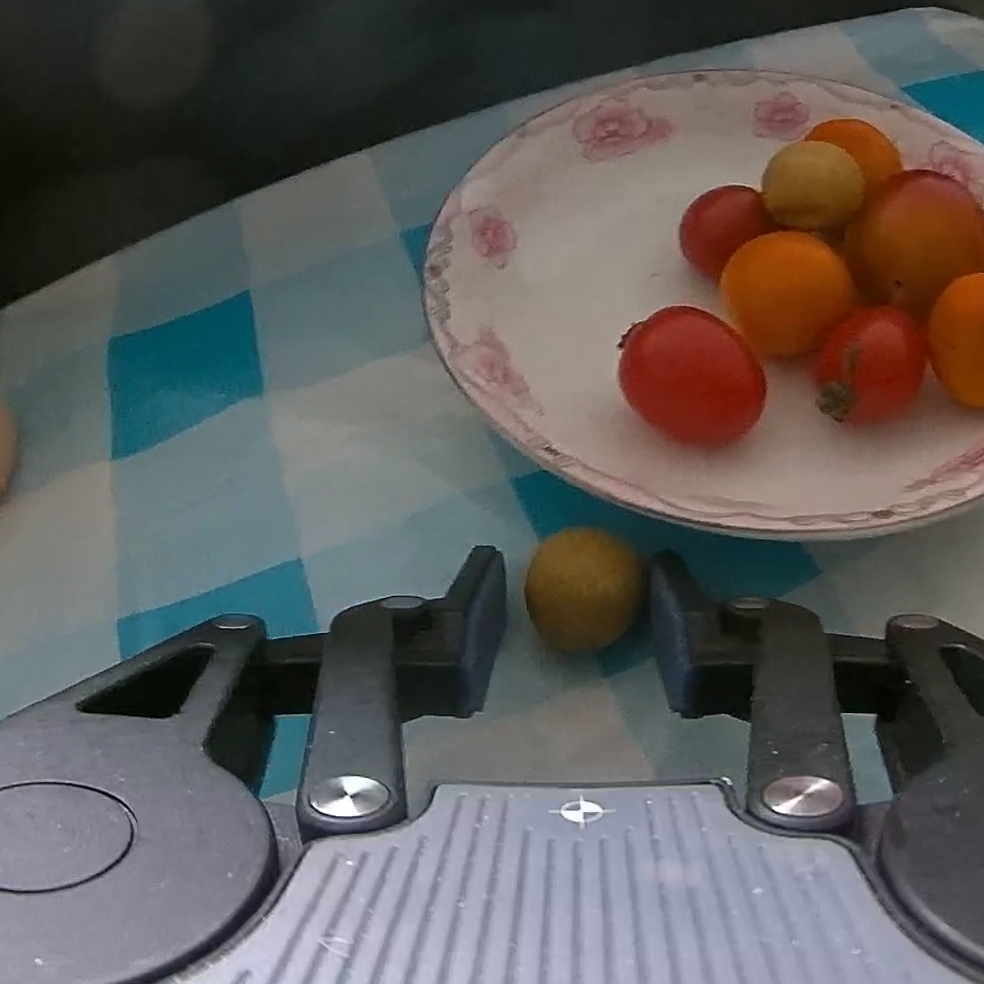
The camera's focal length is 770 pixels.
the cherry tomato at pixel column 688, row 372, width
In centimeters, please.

3.6 cm

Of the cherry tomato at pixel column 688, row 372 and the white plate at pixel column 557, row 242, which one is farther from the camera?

the white plate

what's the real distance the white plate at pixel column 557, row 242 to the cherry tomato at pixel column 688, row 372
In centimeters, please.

7.7 cm

